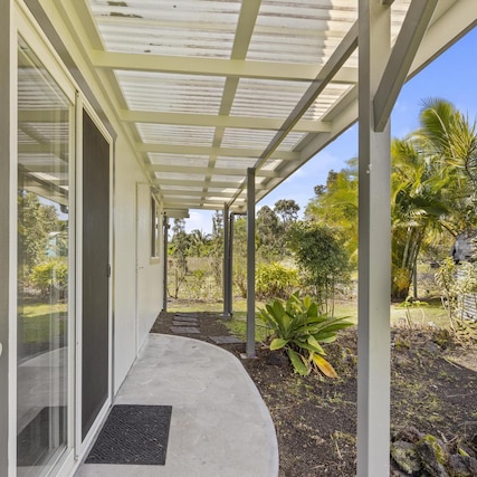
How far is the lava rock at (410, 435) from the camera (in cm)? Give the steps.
Edge pixels: (392, 431), (423, 436)
Real span: about 22.1 cm
Span in pixels = sqrt((423 - 392)^2 + (436 - 431)^2) = 31 px
Focal length: about 340 px
Distance from the camera = focal length * real span / span in pixels = 340 * 22.1 / 31 = 242.4 cm
